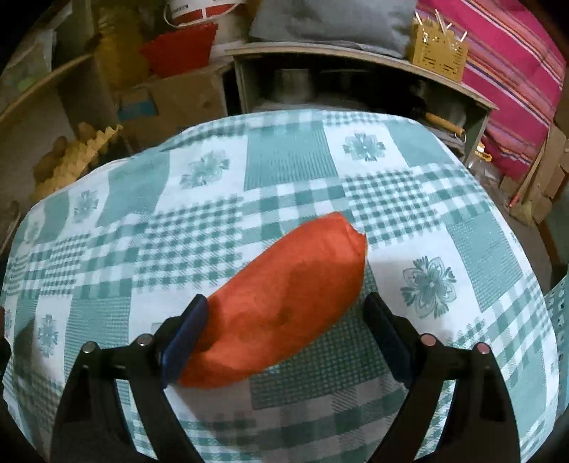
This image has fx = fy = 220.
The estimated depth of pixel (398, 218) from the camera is 0.15 m.
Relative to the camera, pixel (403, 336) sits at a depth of 0.07 m.
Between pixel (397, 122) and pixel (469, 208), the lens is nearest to pixel (469, 208).
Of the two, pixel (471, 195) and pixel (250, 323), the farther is pixel (471, 195).
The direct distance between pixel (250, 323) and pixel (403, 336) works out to 0.07 m.
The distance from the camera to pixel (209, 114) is 0.42 m.
